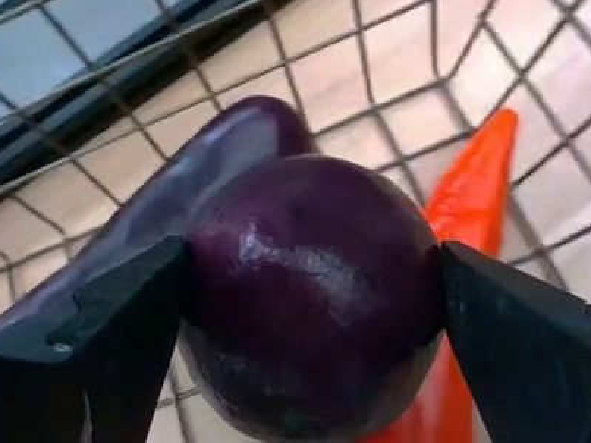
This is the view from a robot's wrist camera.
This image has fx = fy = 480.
Taking error as where the robot ended minus where it should be, in image x increasing rightward: if it should be at the orange-red pointed vegetable located at [470, 194] but ended at the purple eggplant located at [305, 298], is the error negative or positive?
Answer: negative
If the arm slides the orange-red pointed vegetable located at [470, 194] to the left in the image, does that move it away from or toward the purple eggplant located at [305, 298]?
Answer: toward
